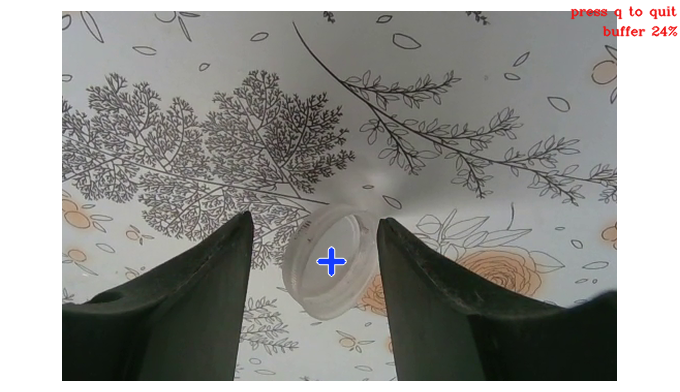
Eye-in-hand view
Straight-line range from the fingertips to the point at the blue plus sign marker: 0.8 inches.
